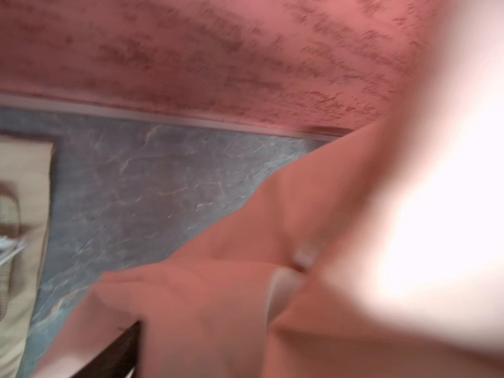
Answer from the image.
how far from the cloth at (30, 159) are the gripper tips right now
Give it in mm.
394 mm.

